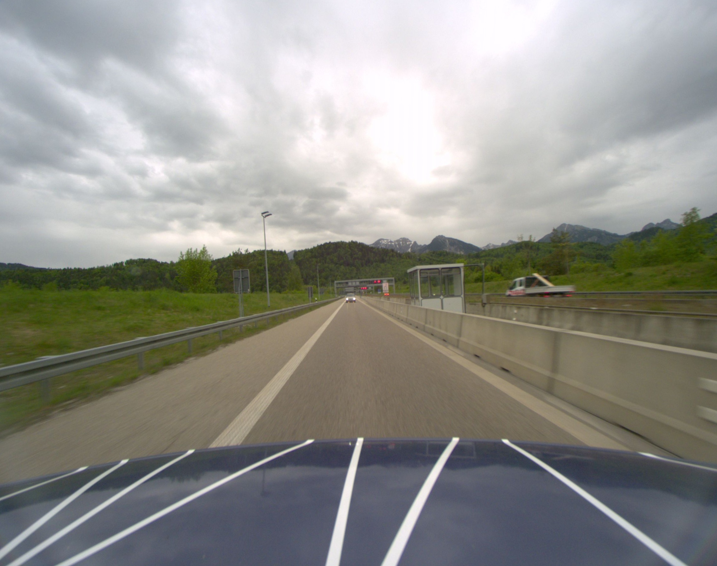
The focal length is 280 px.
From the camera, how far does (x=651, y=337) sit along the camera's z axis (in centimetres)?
617

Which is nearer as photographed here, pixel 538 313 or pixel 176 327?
pixel 538 313

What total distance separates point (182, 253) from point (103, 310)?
932 inches

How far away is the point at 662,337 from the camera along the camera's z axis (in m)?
5.95

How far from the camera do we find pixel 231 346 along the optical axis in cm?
985

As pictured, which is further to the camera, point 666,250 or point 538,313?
point 666,250

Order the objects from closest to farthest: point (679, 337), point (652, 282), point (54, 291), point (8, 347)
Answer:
point (679, 337) < point (8, 347) < point (54, 291) < point (652, 282)

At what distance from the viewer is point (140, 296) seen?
18.2 metres

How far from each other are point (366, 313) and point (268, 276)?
13383mm

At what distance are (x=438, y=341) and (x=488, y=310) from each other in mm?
6198

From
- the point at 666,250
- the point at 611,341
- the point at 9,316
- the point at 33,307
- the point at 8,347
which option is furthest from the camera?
the point at 666,250

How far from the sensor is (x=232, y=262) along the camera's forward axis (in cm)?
4302

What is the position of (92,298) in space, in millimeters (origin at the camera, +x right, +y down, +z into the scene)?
(-13747, 838, 14676)

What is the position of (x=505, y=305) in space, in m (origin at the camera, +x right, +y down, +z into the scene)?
(6.51, 1.02, 12.40)

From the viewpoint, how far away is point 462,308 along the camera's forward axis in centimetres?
1391

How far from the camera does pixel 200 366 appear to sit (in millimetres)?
6943

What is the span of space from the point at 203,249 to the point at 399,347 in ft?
113

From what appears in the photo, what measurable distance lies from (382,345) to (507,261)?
5955 cm

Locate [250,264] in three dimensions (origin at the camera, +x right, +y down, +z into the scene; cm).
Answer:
(-1587, -262, 4203)

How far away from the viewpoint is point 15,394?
12.3ft

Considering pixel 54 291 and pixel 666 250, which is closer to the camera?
pixel 54 291

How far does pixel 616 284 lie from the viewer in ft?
92.0

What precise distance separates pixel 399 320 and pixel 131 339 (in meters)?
12.4
